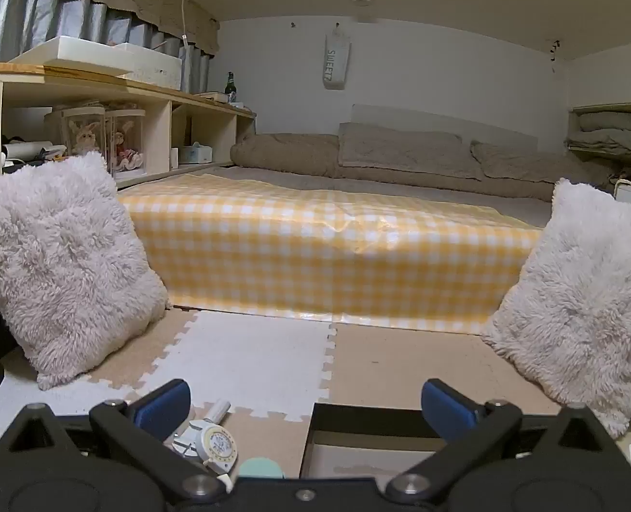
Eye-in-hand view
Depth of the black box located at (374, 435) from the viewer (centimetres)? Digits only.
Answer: 38.9
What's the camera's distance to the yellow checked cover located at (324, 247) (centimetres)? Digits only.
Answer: 65.5
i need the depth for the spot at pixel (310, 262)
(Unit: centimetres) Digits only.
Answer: 67.4
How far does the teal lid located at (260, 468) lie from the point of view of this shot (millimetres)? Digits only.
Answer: 345
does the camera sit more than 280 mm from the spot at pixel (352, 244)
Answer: Yes
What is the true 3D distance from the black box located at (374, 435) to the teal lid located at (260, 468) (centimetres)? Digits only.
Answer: 14.2
